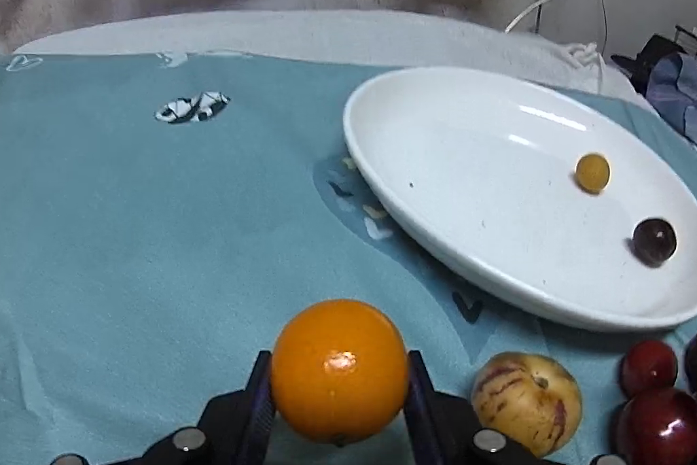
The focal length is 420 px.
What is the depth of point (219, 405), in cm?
9.3
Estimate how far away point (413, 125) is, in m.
0.27
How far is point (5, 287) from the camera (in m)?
0.15
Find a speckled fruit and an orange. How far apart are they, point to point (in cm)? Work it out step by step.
Speckled fruit: pixel (528, 402), depth ~ 11.6 cm
Orange: pixel (340, 371), depth ~ 9.8 cm
Gap in the image plane ~ 6.3 cm
Depth gap = 11.6 - 9.8 = 1.8 cm
Straight-line distance = sqrt(gap in the image plane**2 + depth gap**2) = sqrt(6.3**2 + 1.8**2) = 6.6 cm
